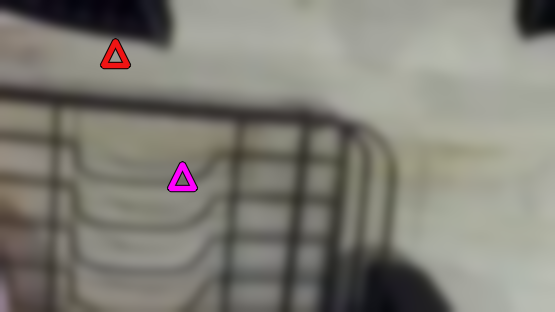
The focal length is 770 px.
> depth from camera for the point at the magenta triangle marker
Depth: 0.504 m.
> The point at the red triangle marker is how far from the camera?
About 0.482 m.
